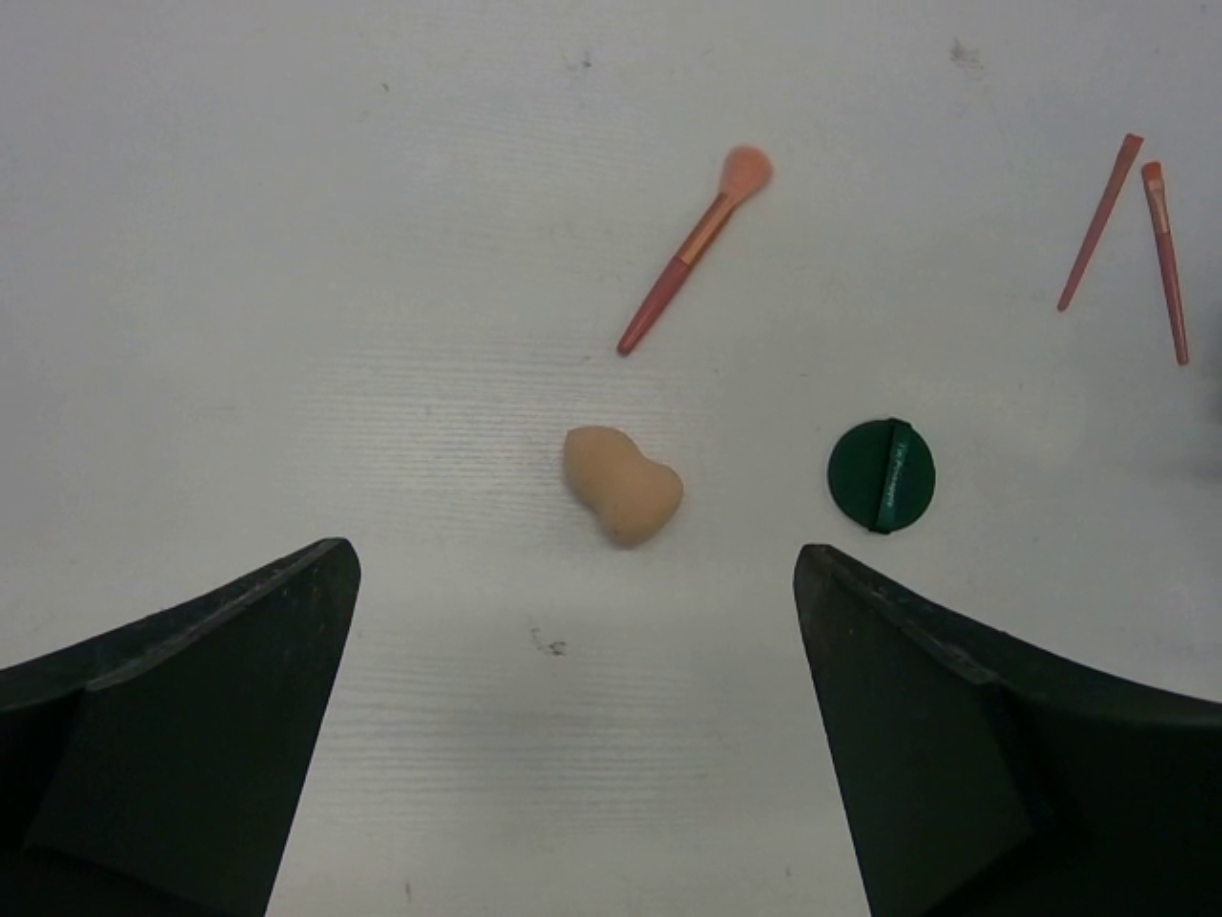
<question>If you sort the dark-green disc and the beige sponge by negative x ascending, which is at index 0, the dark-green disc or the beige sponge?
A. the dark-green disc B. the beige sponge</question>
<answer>A</answer>
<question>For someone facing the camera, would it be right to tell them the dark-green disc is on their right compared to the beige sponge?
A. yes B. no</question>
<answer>B</answer>
